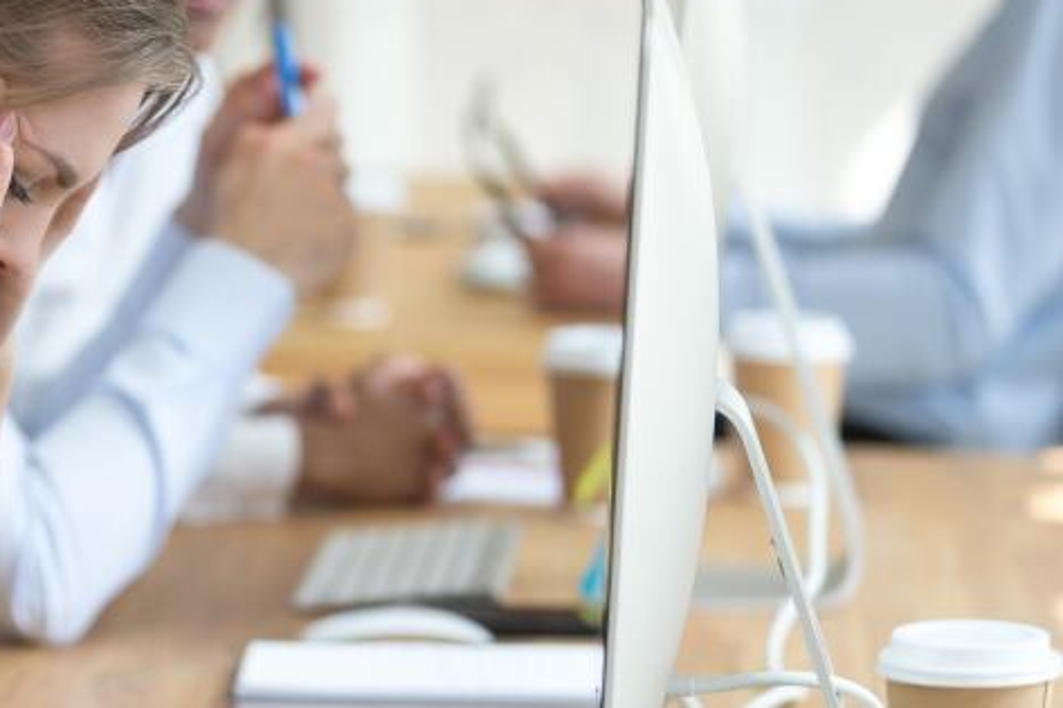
1. If I drew a straight line from the white keyboard at (410, 563) to the white computer monitor at (713, 37), how long would it be in m?
0.39m
2. From the camera, how far is the white keyboard in m?
2.55m
3. I'd like the real length of the coffee cup lid at (969, 655), please. (in m)
0.09m
4. depth of the disposable coffee cup at (583, 394)
(in m)
2.76m
